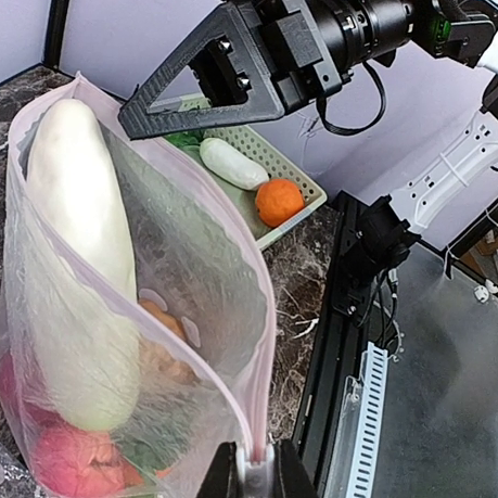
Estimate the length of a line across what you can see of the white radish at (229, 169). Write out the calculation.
True size: about 5.2 cm
Edges: (223, 179), (241, 153)
Size in the image = sqrt((241 - 223)^2 + (179 - 153)^2) = 32 px
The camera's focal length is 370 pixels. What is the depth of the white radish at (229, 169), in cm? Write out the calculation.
Depth = focal length * true size / size in the image = 370 * 5.2 / 32 = 60.1 cm
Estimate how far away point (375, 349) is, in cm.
52.8
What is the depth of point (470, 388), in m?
0.558
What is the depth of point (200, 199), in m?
0.172
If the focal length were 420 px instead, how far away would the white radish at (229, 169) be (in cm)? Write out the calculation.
Depth = focal length * true size / size in the image = 420 * 5.2 / 32 = 68.2 cm
